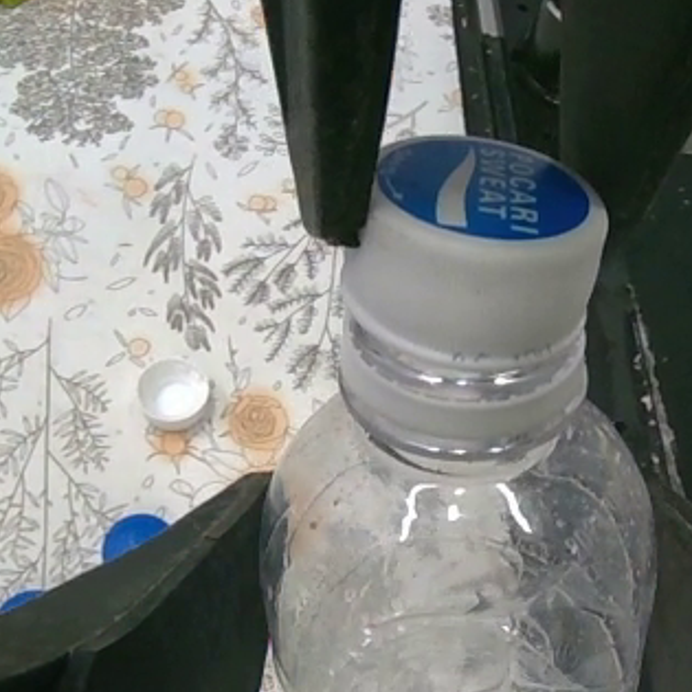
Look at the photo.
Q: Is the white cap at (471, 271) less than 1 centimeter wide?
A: no
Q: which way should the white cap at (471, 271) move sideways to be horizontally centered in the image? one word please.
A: left
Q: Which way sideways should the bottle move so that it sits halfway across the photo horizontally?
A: left
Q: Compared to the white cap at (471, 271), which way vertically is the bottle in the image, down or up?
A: down
